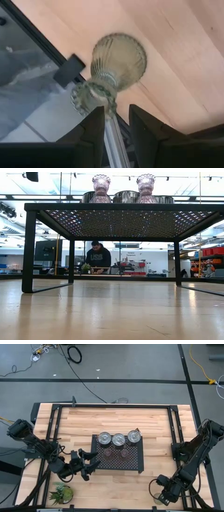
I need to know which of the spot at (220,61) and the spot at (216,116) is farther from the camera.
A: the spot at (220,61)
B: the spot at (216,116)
B
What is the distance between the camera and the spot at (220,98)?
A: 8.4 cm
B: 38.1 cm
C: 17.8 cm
C
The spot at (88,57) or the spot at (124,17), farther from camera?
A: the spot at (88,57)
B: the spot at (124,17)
A
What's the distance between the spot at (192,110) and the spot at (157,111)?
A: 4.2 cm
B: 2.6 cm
A
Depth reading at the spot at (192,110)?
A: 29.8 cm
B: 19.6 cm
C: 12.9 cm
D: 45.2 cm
B
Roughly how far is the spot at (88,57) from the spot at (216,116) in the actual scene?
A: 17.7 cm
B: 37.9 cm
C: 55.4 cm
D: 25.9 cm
A
